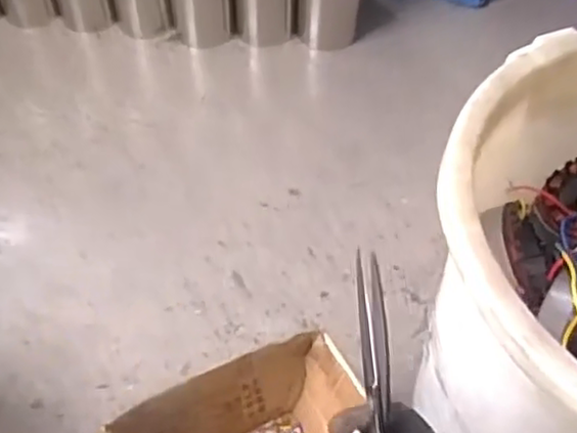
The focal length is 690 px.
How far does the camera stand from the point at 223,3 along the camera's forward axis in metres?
1.34

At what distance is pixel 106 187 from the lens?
1.12m

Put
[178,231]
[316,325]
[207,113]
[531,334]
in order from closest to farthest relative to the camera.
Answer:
1. [531,334]
2. [316,325]
3. [178,231]
4. [207,113]

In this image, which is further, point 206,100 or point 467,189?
point 206,100

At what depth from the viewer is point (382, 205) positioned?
1.09 metres

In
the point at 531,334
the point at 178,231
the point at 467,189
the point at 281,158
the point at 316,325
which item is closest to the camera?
the point at 531,334

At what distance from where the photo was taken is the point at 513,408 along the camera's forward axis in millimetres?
516

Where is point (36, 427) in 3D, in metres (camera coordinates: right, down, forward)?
(-0.324, 0.271, 0.863)

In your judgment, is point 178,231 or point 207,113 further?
point 207,113

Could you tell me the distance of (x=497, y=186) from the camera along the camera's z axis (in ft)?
2.17

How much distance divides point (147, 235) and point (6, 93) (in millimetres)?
497

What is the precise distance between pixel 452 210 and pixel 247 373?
1.271ft

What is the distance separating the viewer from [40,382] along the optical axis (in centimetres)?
89.8

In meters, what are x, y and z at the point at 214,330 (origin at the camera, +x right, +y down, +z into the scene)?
(-0.104, 0.159, 0.961)

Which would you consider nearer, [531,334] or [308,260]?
[531,334]

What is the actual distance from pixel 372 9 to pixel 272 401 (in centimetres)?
94.4

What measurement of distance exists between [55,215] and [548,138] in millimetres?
745

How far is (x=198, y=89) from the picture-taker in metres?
1.38

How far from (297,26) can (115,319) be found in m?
0.70

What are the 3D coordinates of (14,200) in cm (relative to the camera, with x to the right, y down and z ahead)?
(-44.3, -2.6, 111.2)

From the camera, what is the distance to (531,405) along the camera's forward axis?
0.49 meters

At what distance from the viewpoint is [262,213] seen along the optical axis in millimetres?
1111

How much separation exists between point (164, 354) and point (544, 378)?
0.62 meters
